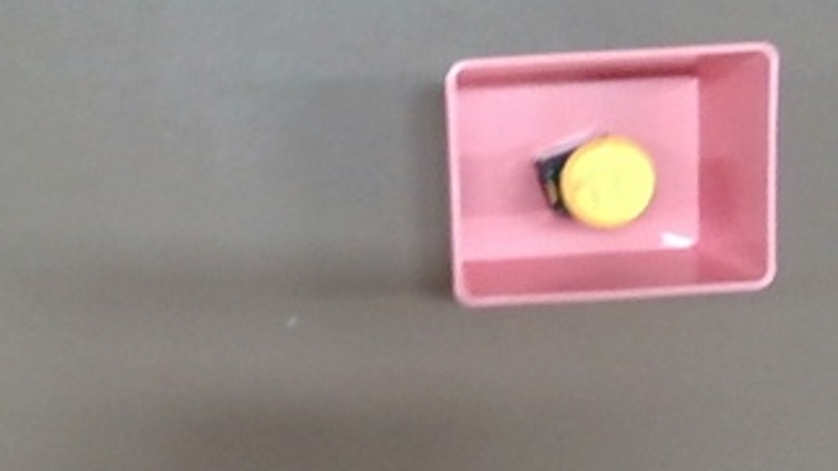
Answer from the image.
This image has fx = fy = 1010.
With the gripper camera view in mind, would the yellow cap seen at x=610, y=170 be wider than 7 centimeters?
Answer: No
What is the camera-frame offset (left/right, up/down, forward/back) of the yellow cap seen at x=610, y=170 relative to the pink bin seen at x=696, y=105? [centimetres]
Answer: Left 6.7 centimeters; down 4.0 centimeters; back 7.4 centimeters
